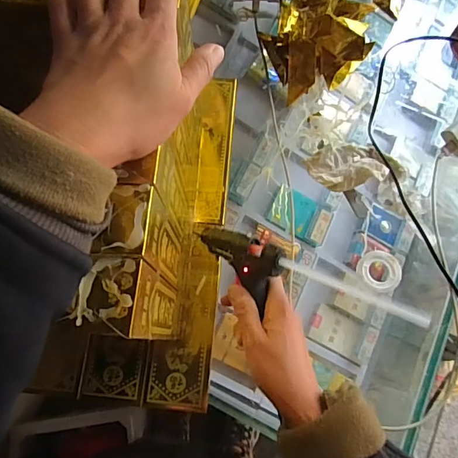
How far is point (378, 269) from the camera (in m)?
0.479
